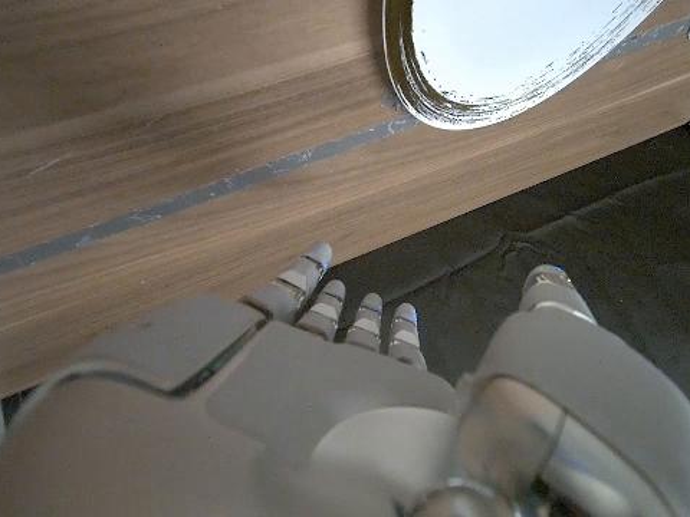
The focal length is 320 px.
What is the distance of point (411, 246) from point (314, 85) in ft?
1.106

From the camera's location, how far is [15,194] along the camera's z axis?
217 millimetres

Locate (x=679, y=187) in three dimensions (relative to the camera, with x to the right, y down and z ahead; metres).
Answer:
(0.581, -0.115, 0.486)

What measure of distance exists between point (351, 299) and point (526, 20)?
1.239 ft

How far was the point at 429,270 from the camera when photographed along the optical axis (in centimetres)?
50.1

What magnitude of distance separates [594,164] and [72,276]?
721 mm

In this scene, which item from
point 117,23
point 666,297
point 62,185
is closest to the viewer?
point 117,23

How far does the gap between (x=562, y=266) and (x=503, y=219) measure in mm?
117

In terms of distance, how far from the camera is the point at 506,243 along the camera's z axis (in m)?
0.496

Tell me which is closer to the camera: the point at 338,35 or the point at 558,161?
the point at 338,35

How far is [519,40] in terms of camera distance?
0.778 feet

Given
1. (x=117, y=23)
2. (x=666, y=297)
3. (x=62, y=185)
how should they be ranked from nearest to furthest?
(x=117, y=23)
(x=62, y=185)
(x=666, y=297)

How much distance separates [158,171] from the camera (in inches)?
9.33

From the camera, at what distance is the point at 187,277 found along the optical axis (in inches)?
14.55

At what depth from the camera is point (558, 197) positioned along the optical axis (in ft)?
1.662

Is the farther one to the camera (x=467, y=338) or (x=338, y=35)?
(x=467, y=338)

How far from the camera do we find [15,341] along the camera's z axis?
0.356 meters

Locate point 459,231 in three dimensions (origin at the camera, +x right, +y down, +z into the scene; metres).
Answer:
(0.192, -0.041, 0.511)

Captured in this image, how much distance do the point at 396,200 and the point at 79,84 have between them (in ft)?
0.929

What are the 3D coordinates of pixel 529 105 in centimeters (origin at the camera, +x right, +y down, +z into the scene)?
(17.7, -13.5, 28.9)

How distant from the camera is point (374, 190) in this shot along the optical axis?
350 millimetres

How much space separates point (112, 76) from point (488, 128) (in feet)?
1.007

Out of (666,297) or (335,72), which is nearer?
(335,72)
